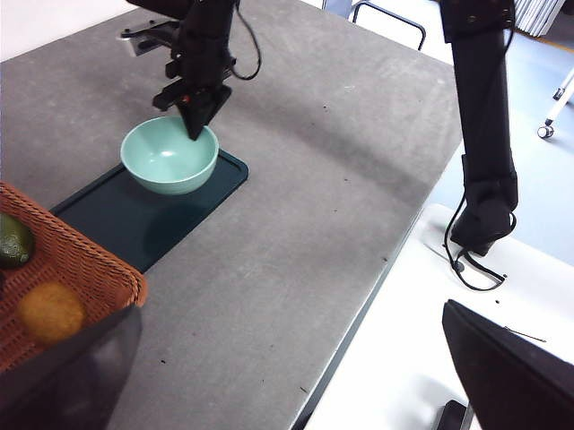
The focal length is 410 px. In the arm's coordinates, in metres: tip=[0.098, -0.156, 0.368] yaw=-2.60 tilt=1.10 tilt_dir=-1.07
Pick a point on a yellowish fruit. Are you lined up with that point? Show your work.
Yellowish fruit: pixel (49, 311)
Where the gripper would land if lowered vertically: below the picture
Error right in the picture ≈ -0.228 m
Error up in the picture ≈ 0.150 m
Picture right, in the arm's axes = (cos(yaw), sin(yaw)) = (cos(-2.60), sin(-2.60)) = (-0.857, -0.516)
Picture up, in the arm's axes = (-sin(yaw), cos(yaw)) = (0.516, -0.857)
Move = error right × picture right + error up × picture up = -0.228 × (-0.857, -0.516) + 0.150 × (0.516, -0.857) = (0.273, -0.011) m
Target = tip + move = (0.098, -0.156) + (0.273, -0.011) = (0.371, -0.167) m
Length of the move = √(0.273² + (-0.011)²) = 0.273 m
Lined up (within 0.02 m)? 0.273 ≥ 0.02, so no
